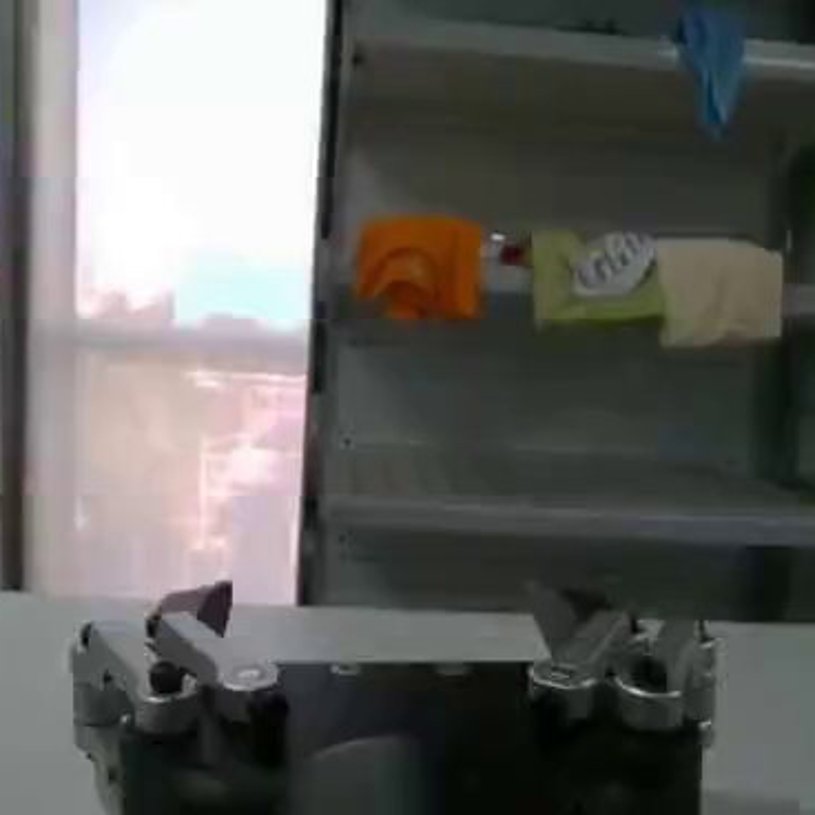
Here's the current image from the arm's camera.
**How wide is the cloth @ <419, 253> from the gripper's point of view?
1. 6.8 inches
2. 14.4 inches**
1

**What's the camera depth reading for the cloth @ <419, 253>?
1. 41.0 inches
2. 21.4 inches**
1

